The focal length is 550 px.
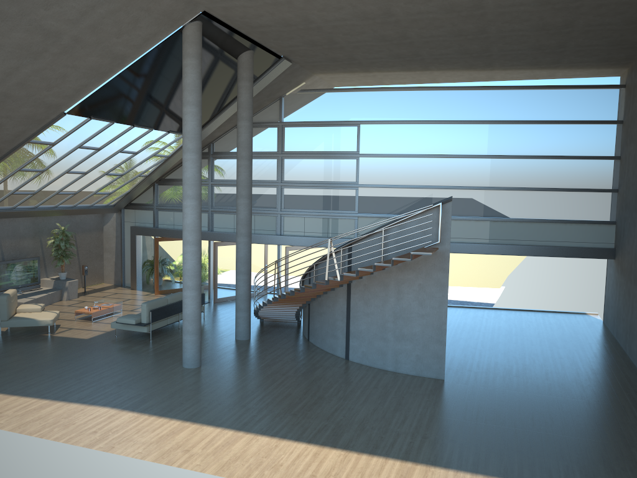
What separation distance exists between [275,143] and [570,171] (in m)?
8.60

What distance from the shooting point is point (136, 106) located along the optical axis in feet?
42.8

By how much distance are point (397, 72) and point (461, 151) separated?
9.60ft

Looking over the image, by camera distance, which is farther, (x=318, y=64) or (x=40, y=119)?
(x=318, y=64)

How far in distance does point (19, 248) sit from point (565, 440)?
633 inches

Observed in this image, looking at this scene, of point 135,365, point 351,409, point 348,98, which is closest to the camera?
point 351,409

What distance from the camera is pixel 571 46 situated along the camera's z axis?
41.8ft

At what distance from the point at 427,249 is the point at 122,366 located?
6.62 m

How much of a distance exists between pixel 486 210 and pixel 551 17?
624 centimetres

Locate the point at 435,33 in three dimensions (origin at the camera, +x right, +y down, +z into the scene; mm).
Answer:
(2513, -4429, 11885)

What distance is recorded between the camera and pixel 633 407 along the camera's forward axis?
384 inches

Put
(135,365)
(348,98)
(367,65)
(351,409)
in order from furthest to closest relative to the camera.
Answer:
1. (348,98)
2. (367,65)
3. (135,365)
4. (351,409)

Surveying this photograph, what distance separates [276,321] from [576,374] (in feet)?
25.3

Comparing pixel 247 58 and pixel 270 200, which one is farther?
pixel 270 200

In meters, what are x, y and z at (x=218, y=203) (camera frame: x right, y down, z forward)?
(-3.27, -1.15, 18.09)

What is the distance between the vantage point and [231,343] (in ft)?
43.4

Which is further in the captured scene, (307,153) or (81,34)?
(307,153)

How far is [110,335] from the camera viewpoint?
538 inches

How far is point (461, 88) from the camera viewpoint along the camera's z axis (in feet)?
51.3

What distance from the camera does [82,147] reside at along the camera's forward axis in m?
13.8

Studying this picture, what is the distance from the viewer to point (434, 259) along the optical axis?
10.8m

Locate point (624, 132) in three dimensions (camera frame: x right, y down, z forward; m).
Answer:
(8.20, -2.85, 14.80)

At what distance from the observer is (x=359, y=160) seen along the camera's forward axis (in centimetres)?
1642
